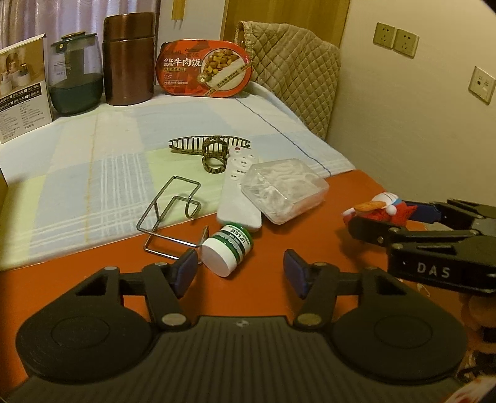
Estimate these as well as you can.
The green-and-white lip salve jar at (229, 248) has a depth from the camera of 16.1 cm.
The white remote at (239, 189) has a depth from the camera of 22.6 cm.
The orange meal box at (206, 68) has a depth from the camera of 43.7 cm.
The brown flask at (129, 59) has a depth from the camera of 35.0 cm.
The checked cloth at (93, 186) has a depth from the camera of 22.4 cm.
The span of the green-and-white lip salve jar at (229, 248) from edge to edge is 2.9 cm.
